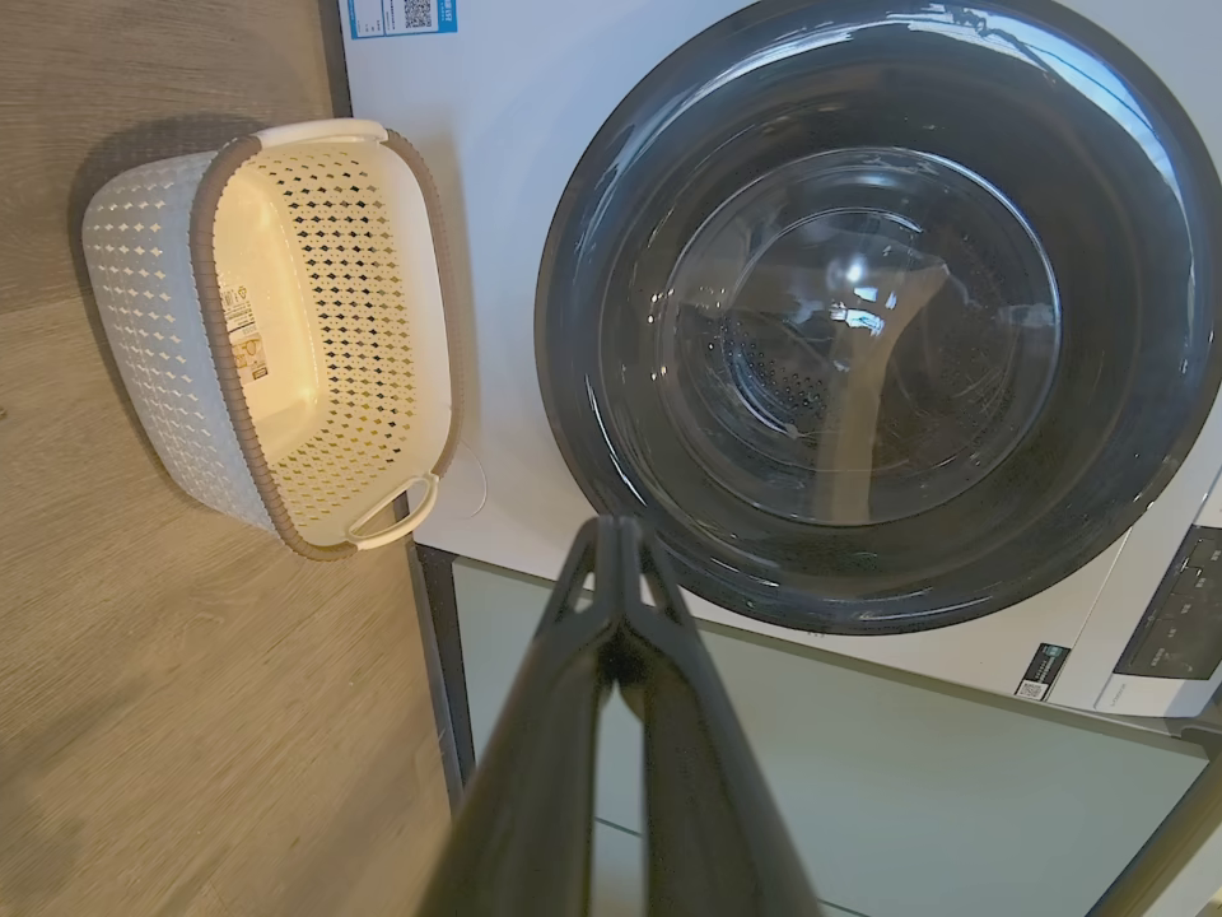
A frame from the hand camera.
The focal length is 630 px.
Planning a pinch grasp on the basket: how wide is it?
~0.250 m
Compute the depth of the basket in camera coordinates.
~0.553 m
What depth would a depth sensor at the camera report for the washing machine?
~0.493 m
How far from the basket at pixel 260,250 is the washing machine at pixel 938,291?
~0.574 m
